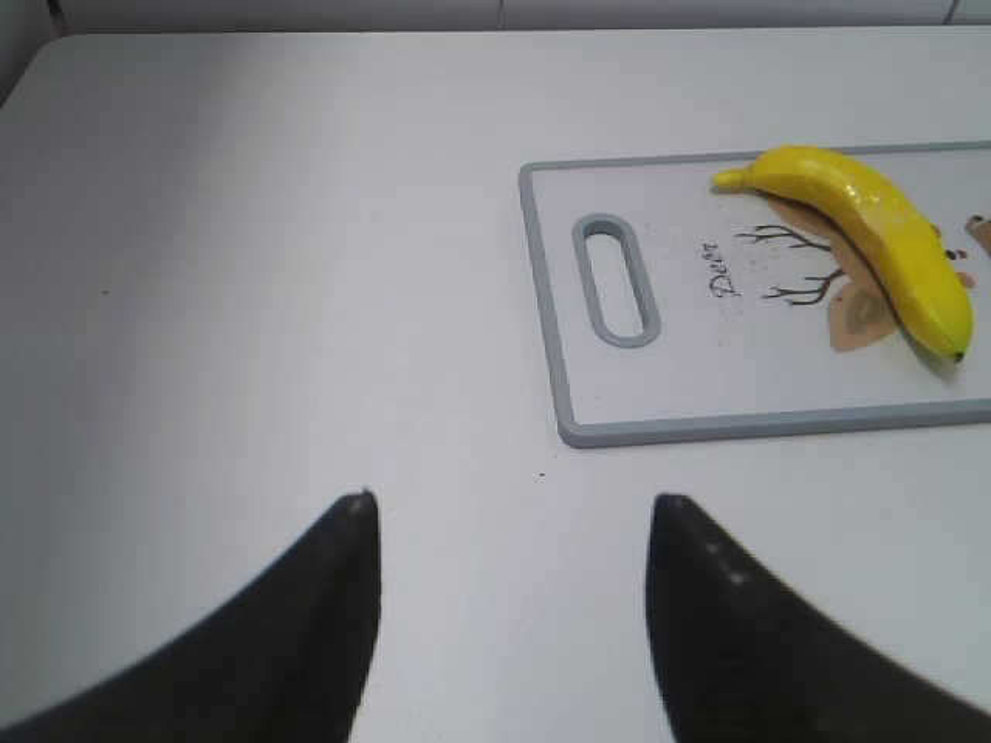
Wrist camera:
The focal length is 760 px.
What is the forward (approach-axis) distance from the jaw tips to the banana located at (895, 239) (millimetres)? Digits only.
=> 338
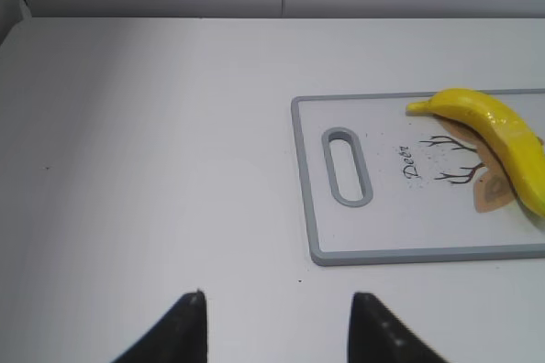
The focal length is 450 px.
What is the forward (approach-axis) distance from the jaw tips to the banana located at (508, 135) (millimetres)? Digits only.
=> 343
